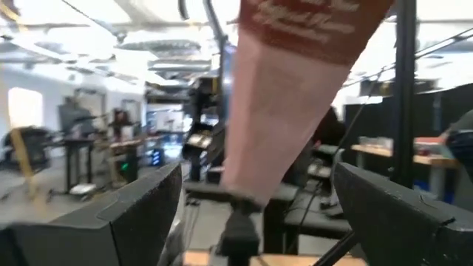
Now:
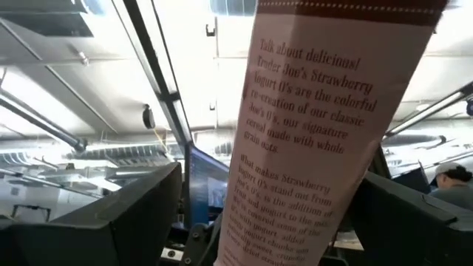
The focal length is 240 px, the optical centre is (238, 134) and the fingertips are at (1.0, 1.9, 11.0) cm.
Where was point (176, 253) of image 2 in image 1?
[205, 142]
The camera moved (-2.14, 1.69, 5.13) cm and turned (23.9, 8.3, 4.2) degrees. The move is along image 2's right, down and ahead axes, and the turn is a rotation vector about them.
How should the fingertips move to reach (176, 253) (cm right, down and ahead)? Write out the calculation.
In image 1: (205, 142)
Lens distortion: small
Corrected for the turn = (205, 142) rotated by (-23.9, -8.3, -4.2) degrees = (167, 257)
Shift in x = 167 − 176 = -9 px, too small to triangulate
Depth ≈ 23.4 cm
Right of the camera = (x − centre x) × depth ÷ focal length = (176 − 238) × 23.4 ÷ 240 = -6.0 cm
Down from the camera = (y − centre y) × depth ÷ focal length = (253 − 134) × 23.4 ÷ 240 = 11.6 cm
Offset = (right, down, depth) − fingertips = (-6.0, 11.6, 23.4) − (1.0, 1.9, 11.0) = (-7.0, 9.7, 12.4) cm
Would closing now pinch that exact spot? no
